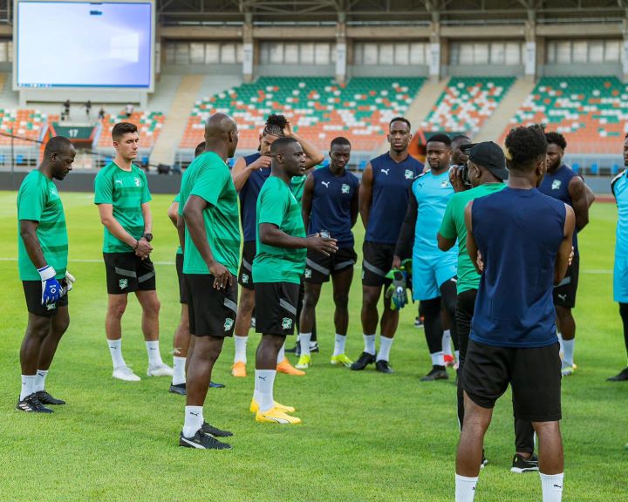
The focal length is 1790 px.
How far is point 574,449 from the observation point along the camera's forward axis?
1174 cm

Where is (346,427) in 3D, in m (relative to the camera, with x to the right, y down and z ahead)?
(0.23, 1.25, 12.64)

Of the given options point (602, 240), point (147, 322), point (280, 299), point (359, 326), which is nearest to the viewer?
point (280, 299)

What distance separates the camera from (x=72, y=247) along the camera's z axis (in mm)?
36727

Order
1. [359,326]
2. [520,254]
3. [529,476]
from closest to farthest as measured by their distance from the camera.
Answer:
[520,254] < [529,476] < [359,326]

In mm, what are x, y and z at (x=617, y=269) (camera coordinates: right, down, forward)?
(2585, 159, 15236)

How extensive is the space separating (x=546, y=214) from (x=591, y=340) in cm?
1298

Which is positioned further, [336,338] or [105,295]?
[105,295]

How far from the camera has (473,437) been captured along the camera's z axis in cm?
831

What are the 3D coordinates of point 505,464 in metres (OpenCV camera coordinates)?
(1.17, 1.31, 10.98)

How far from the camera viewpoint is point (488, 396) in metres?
8.36

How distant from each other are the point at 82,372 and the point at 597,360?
5.54 meters

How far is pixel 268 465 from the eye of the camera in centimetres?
1069

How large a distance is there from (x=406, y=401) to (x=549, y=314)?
617 cm

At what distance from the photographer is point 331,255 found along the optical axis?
1735 cm

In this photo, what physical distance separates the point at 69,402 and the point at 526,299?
20.9ft

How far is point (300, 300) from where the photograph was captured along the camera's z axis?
18.3m

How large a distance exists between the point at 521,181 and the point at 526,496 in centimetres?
222

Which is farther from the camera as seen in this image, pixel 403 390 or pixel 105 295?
pixel 105 295

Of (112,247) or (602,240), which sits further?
(602,240)

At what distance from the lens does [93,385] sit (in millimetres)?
14995

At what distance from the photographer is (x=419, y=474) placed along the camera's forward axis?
10489 mm

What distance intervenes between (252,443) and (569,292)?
550 cm
